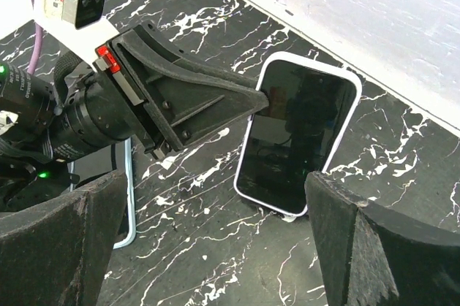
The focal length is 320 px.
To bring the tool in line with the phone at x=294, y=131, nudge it right.
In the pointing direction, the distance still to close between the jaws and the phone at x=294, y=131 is 0.089 m.
